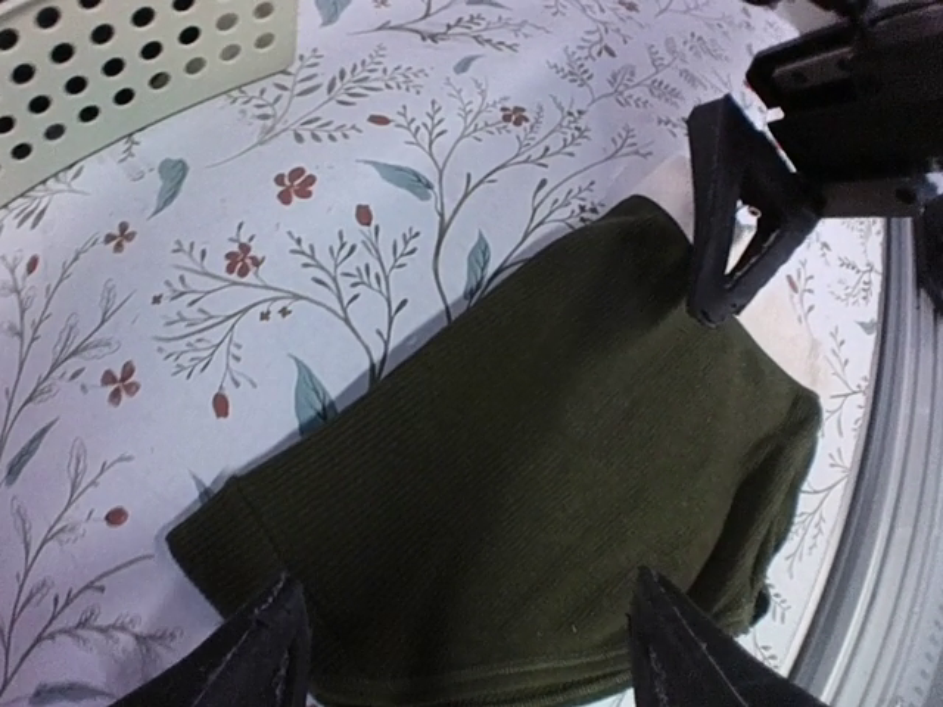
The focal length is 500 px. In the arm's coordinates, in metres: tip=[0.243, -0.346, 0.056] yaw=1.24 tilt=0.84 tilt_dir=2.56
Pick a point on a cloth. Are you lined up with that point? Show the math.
Cloth: at (466, 544)
Going straight down, the gripper lands at: (430, 581)
Gap right in the picture ≈ 0.011 m
Gap up in the picture ≈ 0.010 m
Picture right, in the arm's axes = (cos(yaw), sin(yaw)) = (cos(1.24), sin(1.24)) = (0.325, 0.946)
Picture up, in the arm's axes = (-sin(yaw), cos(yaw)) = (-0.946, 0.325)
Move = gap right * picture right + gap up * picture up = 0.011 * (0.325, 0.946) + 0.010 * (-0.946, 0.325) = (-0.006, 0.014) m
New position = tip + move = (0.243, -0.346) + (-0.006, 0.014) = (0.237, -0.332) m
Length of the move = sqrt((-0.006)^2 + 0.014^2) = 0.015 m
Lined up (within 0.02 m)? 0.015 < 0.02, so yes
